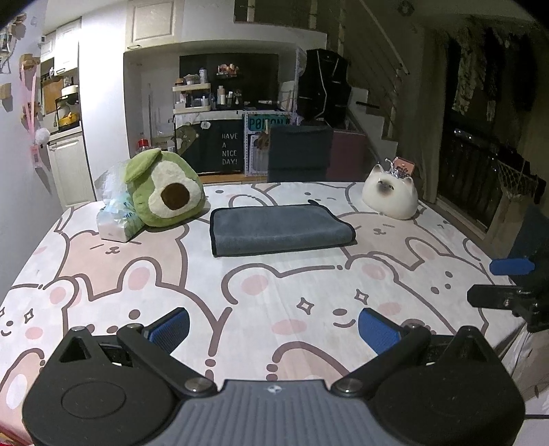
- i need the depth for the spot at pixel (391,197)
- 642 millimetres
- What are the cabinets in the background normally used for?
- Storing household items
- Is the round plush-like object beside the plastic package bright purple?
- No, it is green.
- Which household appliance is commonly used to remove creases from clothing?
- An iron
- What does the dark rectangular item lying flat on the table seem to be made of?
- It seems to be made of fabric.
- Estimate how far from the lens the grey towel at pixel (280,230) is.
- 555 millimetres
